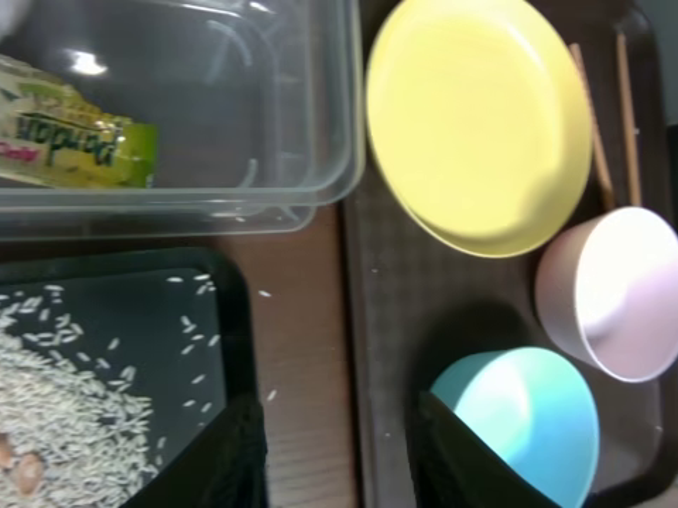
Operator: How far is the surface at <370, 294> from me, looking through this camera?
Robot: Somewhere near 11.3 inches.
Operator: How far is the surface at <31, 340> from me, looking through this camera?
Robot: Somewhere near 8.4 inches.
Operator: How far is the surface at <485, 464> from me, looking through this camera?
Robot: Somewhere near 2.4 inches.
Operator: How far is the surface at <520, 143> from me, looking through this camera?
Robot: Somewhere near 13.3 inches.
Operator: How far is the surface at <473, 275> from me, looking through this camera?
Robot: Somewhere near 12.6 inches.
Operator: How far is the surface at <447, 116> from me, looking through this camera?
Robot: Somewhere near 12.4 inches.
